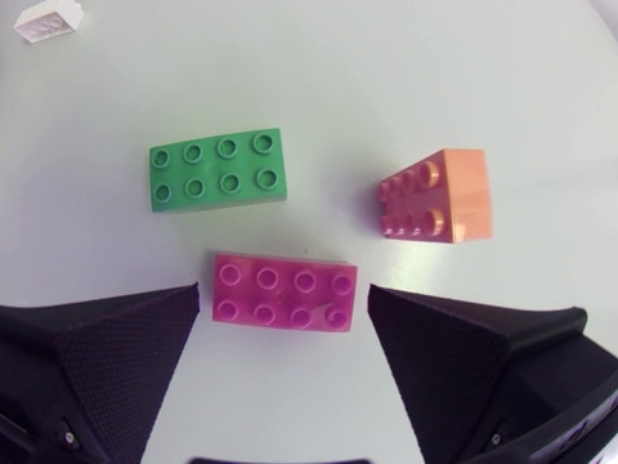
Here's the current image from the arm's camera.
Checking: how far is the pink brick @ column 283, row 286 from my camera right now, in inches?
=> 4.9 inches.
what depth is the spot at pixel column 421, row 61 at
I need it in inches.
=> 6.0 inches.
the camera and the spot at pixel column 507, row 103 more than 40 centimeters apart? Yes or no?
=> No.
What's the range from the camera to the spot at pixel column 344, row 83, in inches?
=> 5.8 inches.
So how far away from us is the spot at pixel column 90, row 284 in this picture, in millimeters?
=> 135 millimeters.
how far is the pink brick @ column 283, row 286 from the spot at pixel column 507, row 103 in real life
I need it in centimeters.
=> 19.3 centimeters.
